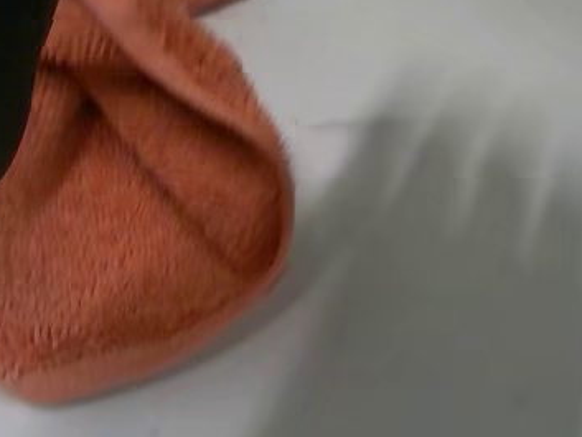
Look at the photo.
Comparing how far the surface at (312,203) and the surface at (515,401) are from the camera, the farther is the surface at (312,203).
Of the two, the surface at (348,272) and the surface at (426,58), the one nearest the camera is the surface at (348,272).
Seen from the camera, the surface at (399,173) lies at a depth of 22.9 centimeters.
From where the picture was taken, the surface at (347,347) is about 17.9 centimeters away.
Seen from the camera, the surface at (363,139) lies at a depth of 24.1 centimeters.
